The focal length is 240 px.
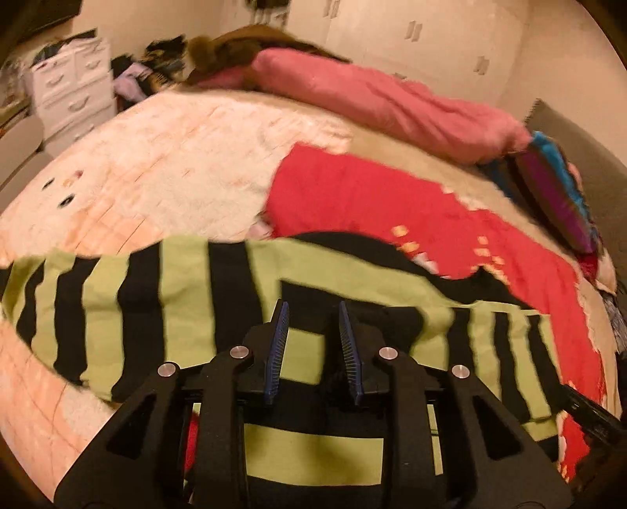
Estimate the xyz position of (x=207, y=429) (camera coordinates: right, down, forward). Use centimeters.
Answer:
(-2.7, 4.5, 4.3)

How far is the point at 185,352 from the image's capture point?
151 millimetres

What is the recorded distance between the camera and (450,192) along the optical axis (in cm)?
42.5

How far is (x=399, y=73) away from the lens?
71.19 inches

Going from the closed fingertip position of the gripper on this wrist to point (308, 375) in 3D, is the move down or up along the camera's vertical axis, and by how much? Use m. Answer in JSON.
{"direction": "down", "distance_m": 0.060}

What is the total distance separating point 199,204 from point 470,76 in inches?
110.48

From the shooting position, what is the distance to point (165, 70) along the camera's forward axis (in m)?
1.222

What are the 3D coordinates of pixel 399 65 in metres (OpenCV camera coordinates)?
(0.844, -1.806, 1.738)

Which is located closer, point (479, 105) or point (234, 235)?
point (234, 235)

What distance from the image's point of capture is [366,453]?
0.128m

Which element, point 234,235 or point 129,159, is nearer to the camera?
point 234,235

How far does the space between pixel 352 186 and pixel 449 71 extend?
252.5 centimetres

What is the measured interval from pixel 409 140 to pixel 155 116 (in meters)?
0.700

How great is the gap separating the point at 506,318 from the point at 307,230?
0.922 ft

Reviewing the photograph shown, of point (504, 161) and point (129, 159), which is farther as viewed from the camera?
point (504, 161)

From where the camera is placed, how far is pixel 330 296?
0.693ft

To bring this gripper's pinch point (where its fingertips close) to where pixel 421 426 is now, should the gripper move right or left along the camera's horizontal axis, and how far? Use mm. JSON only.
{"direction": "right", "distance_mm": 28}

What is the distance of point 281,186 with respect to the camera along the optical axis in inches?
11.19

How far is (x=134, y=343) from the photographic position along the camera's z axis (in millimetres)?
146

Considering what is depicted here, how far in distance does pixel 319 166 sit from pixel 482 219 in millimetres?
337

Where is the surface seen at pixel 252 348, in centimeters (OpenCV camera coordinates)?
(-2.3, 3.7, 8.2)

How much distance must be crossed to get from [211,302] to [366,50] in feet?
8.327

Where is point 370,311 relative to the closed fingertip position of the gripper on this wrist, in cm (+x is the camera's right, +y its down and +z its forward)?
(4.9, 1.8, 6.8)

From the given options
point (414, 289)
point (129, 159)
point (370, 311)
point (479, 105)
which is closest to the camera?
point (370, 311)

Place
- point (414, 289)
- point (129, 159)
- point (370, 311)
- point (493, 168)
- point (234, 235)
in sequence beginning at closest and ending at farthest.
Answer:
point (370, 311) → point (414, 289) → point (234, 235) → point (129, 159) → point (493, 168)

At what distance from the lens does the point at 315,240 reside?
240 mm

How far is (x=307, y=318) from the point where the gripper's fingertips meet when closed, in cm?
6.8
